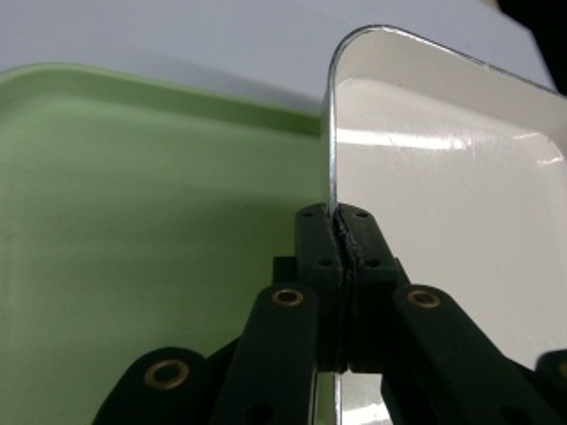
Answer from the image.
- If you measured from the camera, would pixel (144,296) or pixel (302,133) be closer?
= pixel (144,296)
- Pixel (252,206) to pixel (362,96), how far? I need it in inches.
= 2.6
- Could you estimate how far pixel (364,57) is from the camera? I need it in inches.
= 5.1
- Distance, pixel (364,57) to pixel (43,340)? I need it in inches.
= 5.3
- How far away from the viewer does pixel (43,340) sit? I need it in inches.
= 4.6
